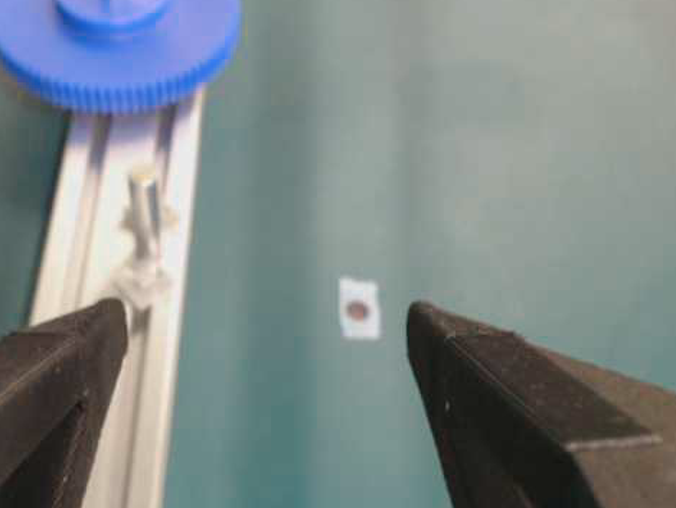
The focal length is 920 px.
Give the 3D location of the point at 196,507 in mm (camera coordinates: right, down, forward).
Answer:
(-57, 102, 364)

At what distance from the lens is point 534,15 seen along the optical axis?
58.9cm

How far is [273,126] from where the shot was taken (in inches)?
19.59

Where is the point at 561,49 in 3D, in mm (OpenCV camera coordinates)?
(136, -125, 571)

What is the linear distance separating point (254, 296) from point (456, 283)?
0.099 m

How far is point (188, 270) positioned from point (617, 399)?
1.105 feet

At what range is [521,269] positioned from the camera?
0.458m

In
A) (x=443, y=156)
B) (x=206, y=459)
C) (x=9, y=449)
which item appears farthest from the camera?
(x=443, y=156)

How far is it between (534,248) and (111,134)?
21.7 cm

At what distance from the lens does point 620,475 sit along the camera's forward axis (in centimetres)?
9.3

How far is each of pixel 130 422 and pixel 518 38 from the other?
13.60 inches

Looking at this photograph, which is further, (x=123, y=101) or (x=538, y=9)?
(x=538, y=9)

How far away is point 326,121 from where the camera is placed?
1.658ft

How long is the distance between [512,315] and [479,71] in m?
0.174

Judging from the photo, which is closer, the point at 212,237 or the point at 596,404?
the point at 596,404

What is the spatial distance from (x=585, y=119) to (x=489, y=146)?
6.7 centimetres

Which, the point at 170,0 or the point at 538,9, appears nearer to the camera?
the point at 170,0

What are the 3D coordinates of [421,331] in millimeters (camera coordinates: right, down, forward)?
(14, 13, 158)

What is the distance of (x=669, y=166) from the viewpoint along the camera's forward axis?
1.705 feet

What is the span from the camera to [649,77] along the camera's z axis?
56.6 centimetres

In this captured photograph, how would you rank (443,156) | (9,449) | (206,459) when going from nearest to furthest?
1. (9,449)
2. (206,459)
3. (443,156)

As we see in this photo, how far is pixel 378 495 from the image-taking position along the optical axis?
1.244 feet

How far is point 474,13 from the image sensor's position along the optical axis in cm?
58.0
